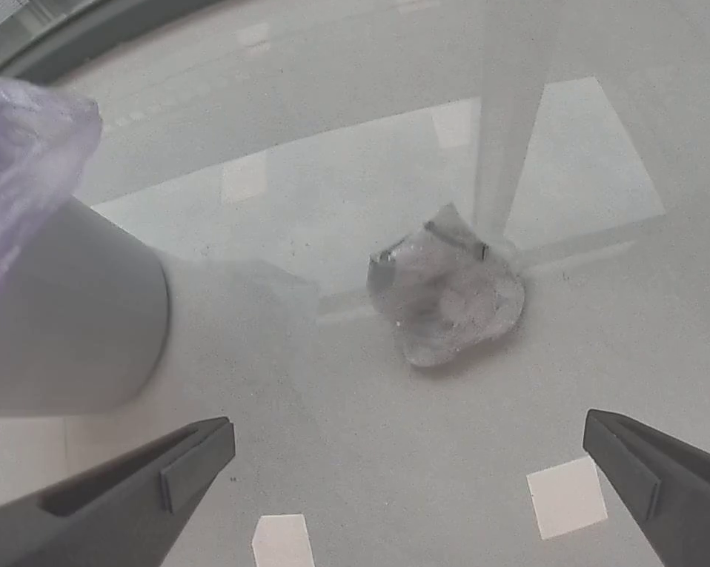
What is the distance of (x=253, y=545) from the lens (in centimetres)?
28.3

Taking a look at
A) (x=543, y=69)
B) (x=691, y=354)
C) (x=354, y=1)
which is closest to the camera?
(x=691, y=354)

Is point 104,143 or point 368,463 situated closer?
point 368,463

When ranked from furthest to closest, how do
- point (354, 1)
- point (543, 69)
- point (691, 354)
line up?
point (354, 1) > point (543, 69) > point (691, 354)

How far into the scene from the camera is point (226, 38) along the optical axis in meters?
0.433

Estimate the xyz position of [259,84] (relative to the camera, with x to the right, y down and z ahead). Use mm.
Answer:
(-113, -220, 392)

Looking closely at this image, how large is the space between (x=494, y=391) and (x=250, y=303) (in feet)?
0.688

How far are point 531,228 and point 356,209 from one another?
5.74 inches

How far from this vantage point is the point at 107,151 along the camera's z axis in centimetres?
43.7

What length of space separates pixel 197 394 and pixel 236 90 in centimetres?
32.3

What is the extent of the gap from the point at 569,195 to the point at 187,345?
35.3 centimetres

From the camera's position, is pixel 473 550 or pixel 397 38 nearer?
pixel 473 550

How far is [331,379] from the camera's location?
29.5cm

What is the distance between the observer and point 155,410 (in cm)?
33.0

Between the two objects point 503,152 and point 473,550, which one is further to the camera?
point 503,152

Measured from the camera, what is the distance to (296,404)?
298mm

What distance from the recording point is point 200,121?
402 millimetres

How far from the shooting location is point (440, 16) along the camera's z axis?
0.354 meters

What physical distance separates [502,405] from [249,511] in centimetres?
21.7

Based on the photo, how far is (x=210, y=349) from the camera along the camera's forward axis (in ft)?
1.077

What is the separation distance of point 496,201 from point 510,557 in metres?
0.277

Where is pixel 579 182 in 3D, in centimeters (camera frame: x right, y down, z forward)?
(18.6, -8.1, 27.4)

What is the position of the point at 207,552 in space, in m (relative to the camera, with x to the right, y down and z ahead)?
(-0.132, 0.233, 0.292)
